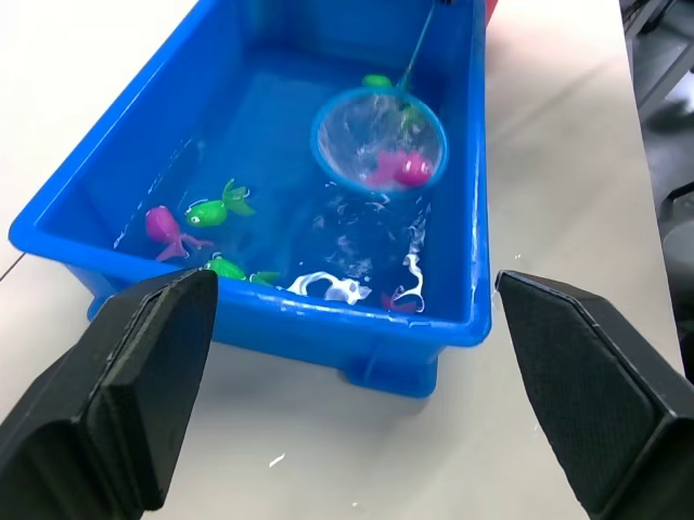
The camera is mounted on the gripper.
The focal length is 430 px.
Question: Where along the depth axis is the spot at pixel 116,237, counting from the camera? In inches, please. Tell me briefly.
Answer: The estimated depth of the spot at pixel 116,237 from the camera is 9.0 in.

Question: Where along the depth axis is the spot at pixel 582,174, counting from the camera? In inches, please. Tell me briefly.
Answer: The estimated depth of the spot at pixel 582,174 from the camera is 13.7 in.

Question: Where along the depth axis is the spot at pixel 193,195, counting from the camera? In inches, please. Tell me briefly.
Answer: The estimated depth of the spot at pixel 193,195 from the camera is 10.3 in.

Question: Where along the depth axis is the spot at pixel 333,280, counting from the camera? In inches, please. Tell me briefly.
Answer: The estimated depth of the spot at pixel 333,280 from the camera is 9.4 in.

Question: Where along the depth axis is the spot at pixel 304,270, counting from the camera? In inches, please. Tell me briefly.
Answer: The estimated depth of the spot at pixel 304,270 from the camera is 9.5 in.

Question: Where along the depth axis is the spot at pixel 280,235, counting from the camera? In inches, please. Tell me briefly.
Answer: The estimated depth of the spot at pixel 280,235 from the camera is 9.9 in.

